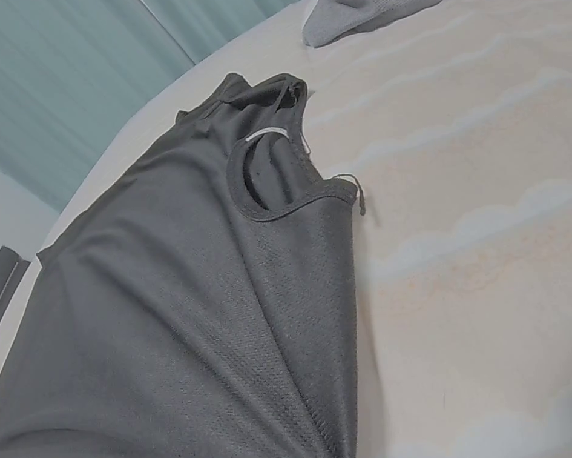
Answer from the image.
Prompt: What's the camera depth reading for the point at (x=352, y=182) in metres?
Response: 0.171 m

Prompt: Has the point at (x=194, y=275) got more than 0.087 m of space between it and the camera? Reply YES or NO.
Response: YES

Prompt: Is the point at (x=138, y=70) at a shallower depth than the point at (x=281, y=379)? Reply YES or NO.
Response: NO

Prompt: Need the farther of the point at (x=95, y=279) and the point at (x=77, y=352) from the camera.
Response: The point at (x=95, y=279)

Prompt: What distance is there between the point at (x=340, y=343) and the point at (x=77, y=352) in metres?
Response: 0.221 m

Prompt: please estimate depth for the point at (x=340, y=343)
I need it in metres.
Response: 0.103 m

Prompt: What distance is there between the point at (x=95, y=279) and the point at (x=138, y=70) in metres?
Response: 1.799 m

